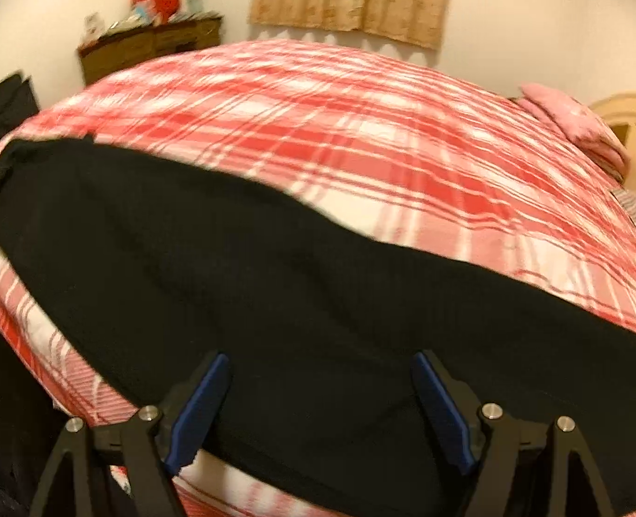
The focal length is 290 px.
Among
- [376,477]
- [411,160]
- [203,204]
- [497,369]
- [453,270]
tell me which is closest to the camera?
[376,477]

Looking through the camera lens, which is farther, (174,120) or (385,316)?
(174,120)

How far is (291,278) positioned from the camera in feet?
0.447

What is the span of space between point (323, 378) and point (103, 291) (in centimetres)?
12.5

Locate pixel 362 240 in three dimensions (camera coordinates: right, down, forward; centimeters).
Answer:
(2.4, -1.0, 15.4)

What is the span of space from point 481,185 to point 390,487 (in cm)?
27.6

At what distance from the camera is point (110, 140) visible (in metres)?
0.263

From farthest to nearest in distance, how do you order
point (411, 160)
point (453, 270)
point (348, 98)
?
point (348, 98) → point (411, 160) → point (453, 270)

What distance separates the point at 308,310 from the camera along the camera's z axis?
12.4 cm

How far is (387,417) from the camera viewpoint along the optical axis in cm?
9.2

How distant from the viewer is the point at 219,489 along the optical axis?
0.246ft

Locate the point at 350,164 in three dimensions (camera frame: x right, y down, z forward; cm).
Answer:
(2.8, -8.2, 23.8)

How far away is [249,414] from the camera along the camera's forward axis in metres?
0.092

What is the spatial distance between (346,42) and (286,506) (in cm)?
253.9

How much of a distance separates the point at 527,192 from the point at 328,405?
340 mm

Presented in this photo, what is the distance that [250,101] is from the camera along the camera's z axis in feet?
1.144

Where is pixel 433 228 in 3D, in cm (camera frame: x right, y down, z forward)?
(8.1, -2.2, 18.9)

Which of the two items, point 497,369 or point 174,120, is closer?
point 497,369

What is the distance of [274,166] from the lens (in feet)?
0.743

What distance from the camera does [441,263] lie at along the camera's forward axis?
14.5 cm

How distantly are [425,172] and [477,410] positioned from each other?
0.227 metres

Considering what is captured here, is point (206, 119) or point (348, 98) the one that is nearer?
point (206, 119)

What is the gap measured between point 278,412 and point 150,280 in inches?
3.74
